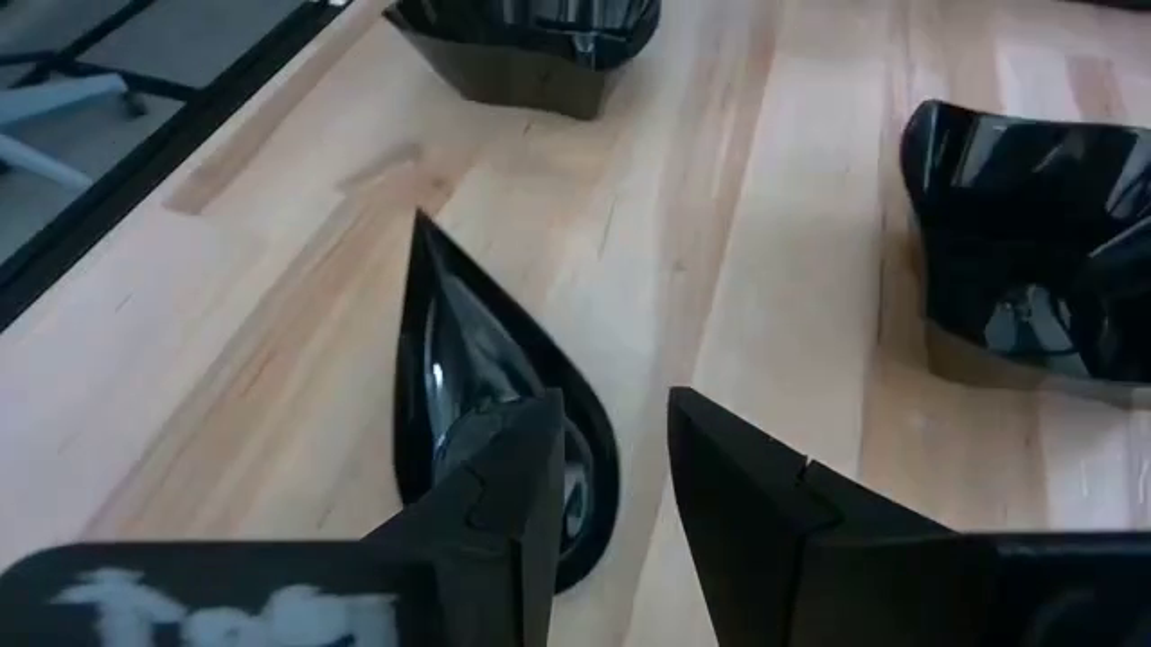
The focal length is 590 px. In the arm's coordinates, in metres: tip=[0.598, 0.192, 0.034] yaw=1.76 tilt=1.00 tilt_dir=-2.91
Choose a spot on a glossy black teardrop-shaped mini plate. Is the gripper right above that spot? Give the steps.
Glossy black teardrop-shaped mini plate: at (481, 360)
Going straight down, the gripper lands at: (625, 477)
Error right in the image ~ -0.034 m
Error up in the image ~ 0.026 m
Image right, in the arm's axes = (cos(yaw), sin(yaw)) = (cos(1.76), sin(1.76)) = (-0.188, 0.982)
Image up, in the arm's axes = (-sin(yaw), cos(yaw)) = (-0.982, -0.188)
Move = error right * image right + error up * image up = -0.034 * (-0.188, 0.982) + 0.026 * (-0.982, -0.188) = (-0.019, -0.038) m
Target = tip + move = (0.598, 0.192) + (-0.019, -0.038) = (0.579, 0.154) m
Length of the move = sqrt((-0.019)**2 + (-0.038)**2) = 0.042 m
Lined up (within 0.02 m)? 0.042 >= 0.02, so no
